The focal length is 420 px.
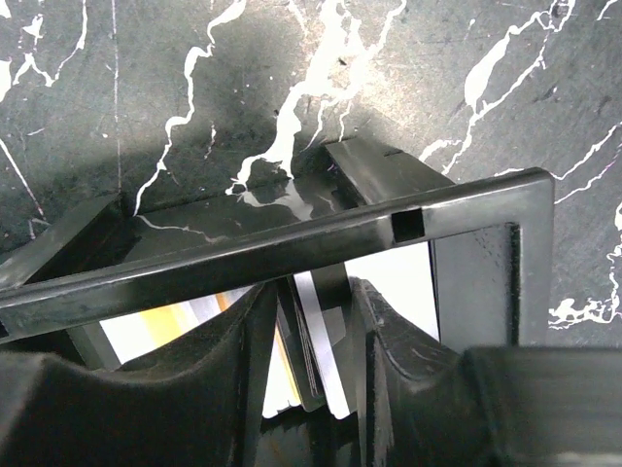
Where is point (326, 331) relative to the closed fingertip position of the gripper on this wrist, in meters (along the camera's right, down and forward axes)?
(0.005, 0.017, 0.004)

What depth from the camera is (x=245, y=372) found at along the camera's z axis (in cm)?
9.8

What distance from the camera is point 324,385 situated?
6.74 inches

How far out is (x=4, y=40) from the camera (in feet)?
0.449

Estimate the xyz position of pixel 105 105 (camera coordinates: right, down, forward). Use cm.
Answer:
(-7.0, -4.4, 14.7)

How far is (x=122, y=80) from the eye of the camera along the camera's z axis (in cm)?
14.5

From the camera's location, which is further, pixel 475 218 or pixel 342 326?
pixel 342 326

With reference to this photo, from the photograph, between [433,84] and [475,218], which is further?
[433,84]

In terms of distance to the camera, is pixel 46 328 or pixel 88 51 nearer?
pixel 46 328

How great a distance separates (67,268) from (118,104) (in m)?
0.060

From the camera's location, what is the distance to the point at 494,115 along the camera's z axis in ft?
0.535

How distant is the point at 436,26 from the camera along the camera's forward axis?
14.9 cm

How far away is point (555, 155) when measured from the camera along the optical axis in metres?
0.172

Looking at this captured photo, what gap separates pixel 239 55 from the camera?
0.478ft

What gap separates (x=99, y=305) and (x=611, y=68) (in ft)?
0.645

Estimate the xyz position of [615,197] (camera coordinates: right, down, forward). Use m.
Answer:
(0.139, -0.016, 0.183)

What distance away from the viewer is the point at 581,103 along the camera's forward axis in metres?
0.165

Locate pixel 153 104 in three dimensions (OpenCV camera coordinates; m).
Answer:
(-0.054, -0.045, 0.149)

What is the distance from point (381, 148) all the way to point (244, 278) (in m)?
0.091

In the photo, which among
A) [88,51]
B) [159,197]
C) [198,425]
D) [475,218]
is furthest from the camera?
[159,197]

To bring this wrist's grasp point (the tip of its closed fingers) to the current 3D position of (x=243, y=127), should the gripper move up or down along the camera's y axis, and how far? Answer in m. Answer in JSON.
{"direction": "up", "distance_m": 0.057}

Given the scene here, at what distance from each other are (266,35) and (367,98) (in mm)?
42

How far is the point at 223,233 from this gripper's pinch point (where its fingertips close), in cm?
3.8

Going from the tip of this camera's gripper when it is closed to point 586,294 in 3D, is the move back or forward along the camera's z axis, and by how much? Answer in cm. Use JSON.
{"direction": "forward", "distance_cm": 5.4}

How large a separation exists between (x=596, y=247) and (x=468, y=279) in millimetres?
114

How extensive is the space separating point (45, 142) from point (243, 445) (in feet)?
0.401

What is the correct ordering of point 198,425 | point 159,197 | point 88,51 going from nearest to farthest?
point 198,425, point 88,51, point 159,197
